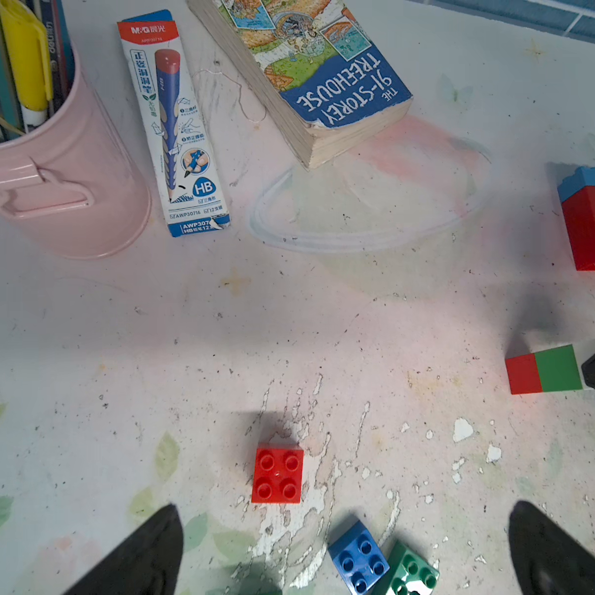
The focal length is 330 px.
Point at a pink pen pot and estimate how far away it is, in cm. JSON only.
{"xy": [35, 175], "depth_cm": 16.9}
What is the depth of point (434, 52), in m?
0.385
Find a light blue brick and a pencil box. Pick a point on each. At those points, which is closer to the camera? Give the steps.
Light blue brick: at (592, 179), depth ≈ 35.2 cm
Pencil box: at (174, 129), depth ≈ 27.9 cm
Depths: 27.9 < 35.2
Closer: pencil box
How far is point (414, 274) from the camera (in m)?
0.317
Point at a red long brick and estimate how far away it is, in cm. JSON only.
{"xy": [592, 232], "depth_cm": 34.0}
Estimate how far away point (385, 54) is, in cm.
36.8
